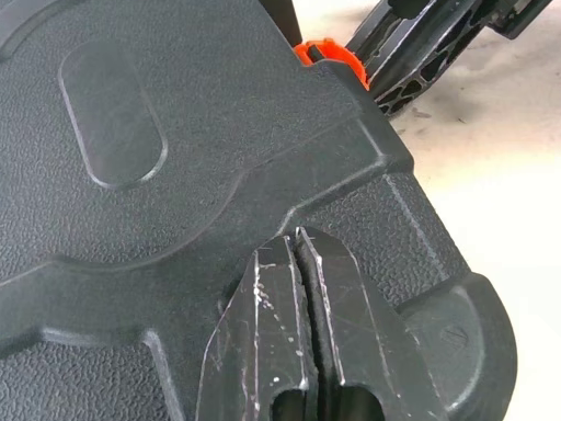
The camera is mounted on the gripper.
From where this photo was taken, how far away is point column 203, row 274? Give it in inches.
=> 3.8 inches.
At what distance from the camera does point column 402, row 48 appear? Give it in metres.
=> 0.149 metres.
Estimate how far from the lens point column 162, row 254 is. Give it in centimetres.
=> 10.0 centimetres.
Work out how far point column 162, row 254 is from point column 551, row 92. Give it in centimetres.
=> 15.5 centimetres.
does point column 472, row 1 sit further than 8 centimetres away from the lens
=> Yes.
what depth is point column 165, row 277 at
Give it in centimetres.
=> 9.6 centimetres.
